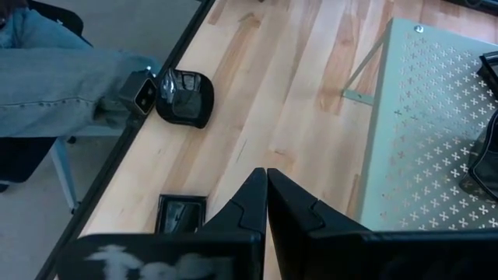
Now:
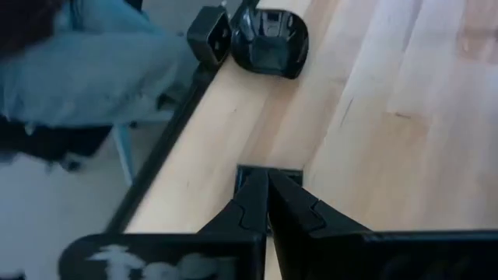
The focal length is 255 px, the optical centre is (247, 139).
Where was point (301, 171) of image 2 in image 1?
[207, 197]
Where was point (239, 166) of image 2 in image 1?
[161, 196]
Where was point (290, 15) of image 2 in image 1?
[202, 77]
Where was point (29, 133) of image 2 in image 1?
out of view
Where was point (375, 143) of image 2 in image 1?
hidden
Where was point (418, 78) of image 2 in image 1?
[291, 124]
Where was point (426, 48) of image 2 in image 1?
[297, 102]
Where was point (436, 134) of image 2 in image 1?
[299, 165]
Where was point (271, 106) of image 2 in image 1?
[187, 147]
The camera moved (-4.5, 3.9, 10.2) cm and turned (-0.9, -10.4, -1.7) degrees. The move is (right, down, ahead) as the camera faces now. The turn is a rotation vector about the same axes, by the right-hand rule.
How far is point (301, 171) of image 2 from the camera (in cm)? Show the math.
In image 1: (207, 197)
Lens distortion: small
Without the rotation = (207, 197) rotated by (0.9, 10.4, 1.7) degrees = (252, 192)
Disparity in x = 252 − 301 = -49 px
Pixels from centre = 252 − 247 = 5 px
Depth = (focal length × move right − pixels from centre × move ahead) / disparity = (255 × (-4.5) − 5 × 10.2) / (-49) = (-1147.5 − 51) / (-49) = -1198.5 / (-49) = 24.5 cm
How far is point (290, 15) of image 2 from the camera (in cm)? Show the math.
In image 1: (202, 77)
Lens distortion: small
Without the rotation = (202, 77) rotated by (0.9, 10.4, 1.7) degrees = (251, 73)
Disparity in y = 73 − 15 = 58 px
Pixels from centre = 73 − 139 = -66 px
Depth = (focal length × move down − pixels from centre × move ahead) / disparity = (255 × 3.9 − (-66) × 10.2) / 58 = (994.5 − (-673.2)) / 58 = 1667.7 / 58 = 28.8 cm
